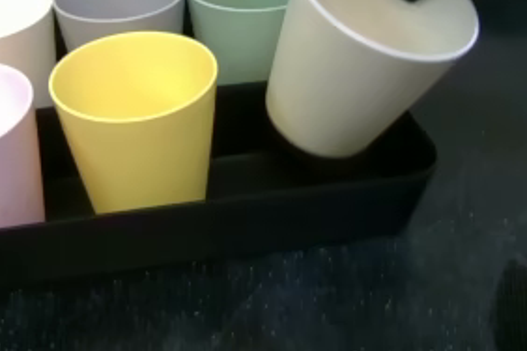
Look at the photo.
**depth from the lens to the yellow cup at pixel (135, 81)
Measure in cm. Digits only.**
30.9

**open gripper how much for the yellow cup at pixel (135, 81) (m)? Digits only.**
0.065

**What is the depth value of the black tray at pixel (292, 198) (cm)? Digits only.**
26.8

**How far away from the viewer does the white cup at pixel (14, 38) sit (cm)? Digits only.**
32.7

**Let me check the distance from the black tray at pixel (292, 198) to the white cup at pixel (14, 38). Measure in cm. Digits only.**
17.0

